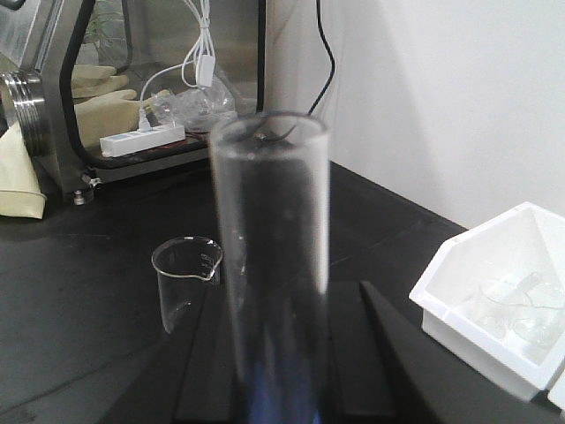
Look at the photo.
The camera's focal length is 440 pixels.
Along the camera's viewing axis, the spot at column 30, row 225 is 76 centimeters out.
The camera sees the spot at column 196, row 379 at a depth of 8 centimeters.
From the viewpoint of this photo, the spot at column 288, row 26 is 98 centimeters away.
